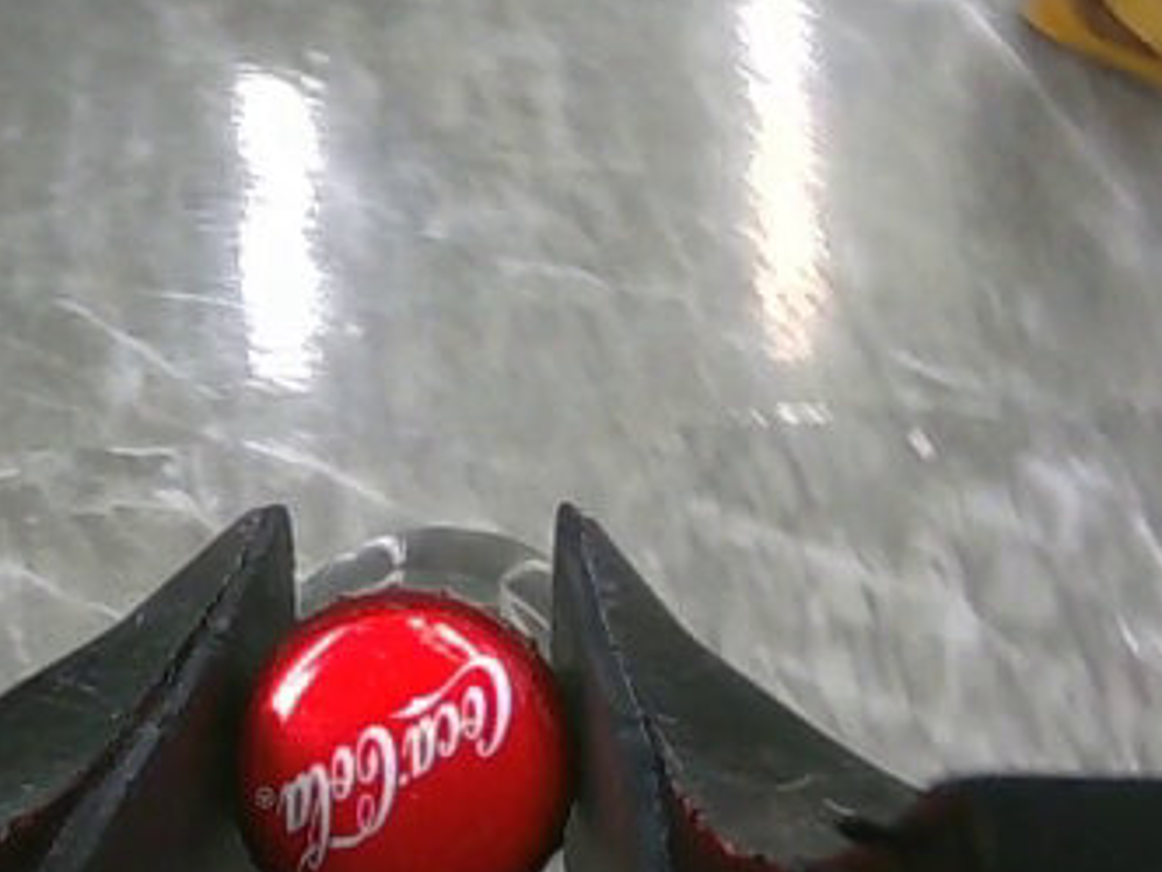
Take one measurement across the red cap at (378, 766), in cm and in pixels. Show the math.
Physical span ≈ 1.9 cm
Opposite edges: (243, 766), (568, 766)
Apparent span = 568 − 243 = 325 px
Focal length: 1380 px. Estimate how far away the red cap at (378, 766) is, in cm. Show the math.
Depth = focal length × physical span / apparent span = 1380 × 1.9 / 325 = 8.1 cm
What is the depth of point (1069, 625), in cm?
33.7
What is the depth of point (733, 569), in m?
0.35
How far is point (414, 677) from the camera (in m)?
0.10
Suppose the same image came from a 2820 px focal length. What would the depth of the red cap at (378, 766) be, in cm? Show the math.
Depth = focal length × physical span / apparent span = 2820 × 1.9 / 325 = 16.5 cm
